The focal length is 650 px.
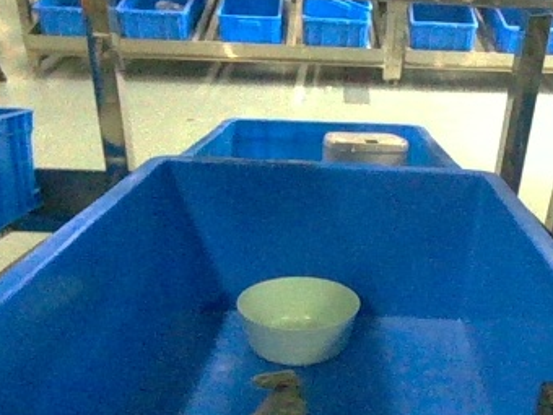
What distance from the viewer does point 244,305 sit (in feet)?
2.106

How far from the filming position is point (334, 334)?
59.1 cm

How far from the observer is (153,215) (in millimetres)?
617

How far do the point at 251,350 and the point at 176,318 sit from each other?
8.9cm

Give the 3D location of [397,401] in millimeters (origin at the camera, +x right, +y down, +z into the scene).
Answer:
(106, 170, 553)

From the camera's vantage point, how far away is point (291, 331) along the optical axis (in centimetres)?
58.1

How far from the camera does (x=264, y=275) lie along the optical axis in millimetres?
699

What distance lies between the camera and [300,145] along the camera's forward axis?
1.063m

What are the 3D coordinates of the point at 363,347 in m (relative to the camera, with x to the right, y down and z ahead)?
(0.087, 0.140, 0.638)

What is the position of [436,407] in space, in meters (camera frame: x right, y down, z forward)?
(0.138, 0.173, 0.541)

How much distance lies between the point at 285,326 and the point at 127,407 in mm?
188

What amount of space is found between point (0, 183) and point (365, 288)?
2.007 ft

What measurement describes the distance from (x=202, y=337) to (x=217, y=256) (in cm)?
9.0

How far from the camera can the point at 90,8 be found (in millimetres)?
977

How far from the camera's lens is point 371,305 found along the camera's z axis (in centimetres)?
69.4

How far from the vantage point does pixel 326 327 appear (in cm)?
58.2

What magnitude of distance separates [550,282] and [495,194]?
0.195m
